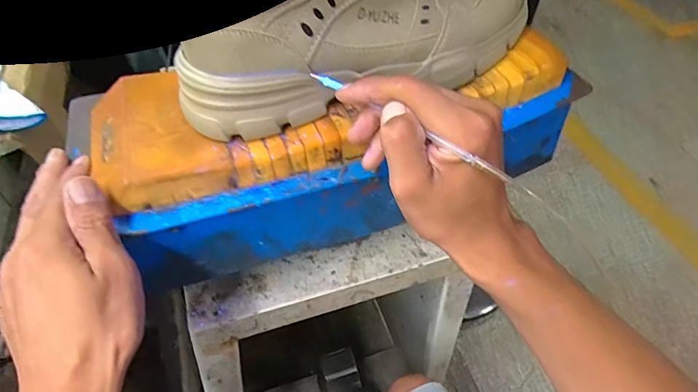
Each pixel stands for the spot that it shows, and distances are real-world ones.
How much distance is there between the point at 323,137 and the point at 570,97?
20.9cm

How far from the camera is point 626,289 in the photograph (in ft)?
3.93

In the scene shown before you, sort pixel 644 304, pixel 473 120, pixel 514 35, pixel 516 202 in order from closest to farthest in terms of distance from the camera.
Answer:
pixel 473 120
pixel 514 35
pixel 644 304
pixel 516 202

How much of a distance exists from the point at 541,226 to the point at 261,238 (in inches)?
47.35

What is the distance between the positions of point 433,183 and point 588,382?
0.514 ft

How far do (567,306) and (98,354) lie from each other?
0.27 metres

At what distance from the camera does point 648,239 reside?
1325mm

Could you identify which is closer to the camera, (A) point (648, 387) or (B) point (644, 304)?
(A) point (648, 387)

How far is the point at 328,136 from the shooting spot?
1.030 feet

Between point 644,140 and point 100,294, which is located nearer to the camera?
point 100,294

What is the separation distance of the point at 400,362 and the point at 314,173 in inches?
31.96

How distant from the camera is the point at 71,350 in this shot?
9.23 inches

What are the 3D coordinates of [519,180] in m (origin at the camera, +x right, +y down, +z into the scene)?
(0.584, -0.054, 1.492)

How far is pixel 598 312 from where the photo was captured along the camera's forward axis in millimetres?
277

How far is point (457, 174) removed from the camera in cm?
24.7

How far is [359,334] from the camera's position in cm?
105.4

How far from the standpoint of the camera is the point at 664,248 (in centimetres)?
129.6

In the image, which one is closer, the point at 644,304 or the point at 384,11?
the point at 384,11

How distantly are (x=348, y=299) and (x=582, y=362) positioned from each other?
0.22 metres

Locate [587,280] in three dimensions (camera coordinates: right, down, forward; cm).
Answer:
(68.1, 24.2, 123.9)

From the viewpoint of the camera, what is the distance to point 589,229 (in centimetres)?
135.3

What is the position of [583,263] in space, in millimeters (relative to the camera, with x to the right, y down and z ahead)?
(685, 197, 1266)

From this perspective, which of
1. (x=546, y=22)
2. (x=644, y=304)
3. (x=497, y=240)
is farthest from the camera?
(x=546, y=22)
